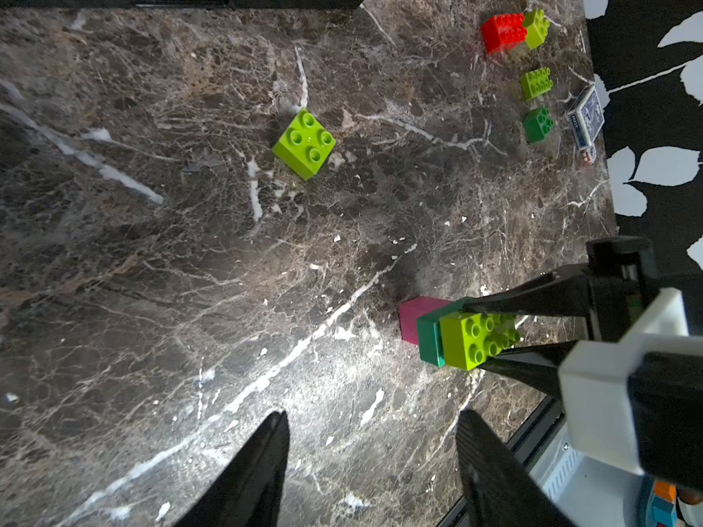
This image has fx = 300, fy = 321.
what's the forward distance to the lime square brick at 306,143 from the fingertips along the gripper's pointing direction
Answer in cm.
15.3cm.
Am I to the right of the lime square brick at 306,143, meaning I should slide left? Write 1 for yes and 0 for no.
1
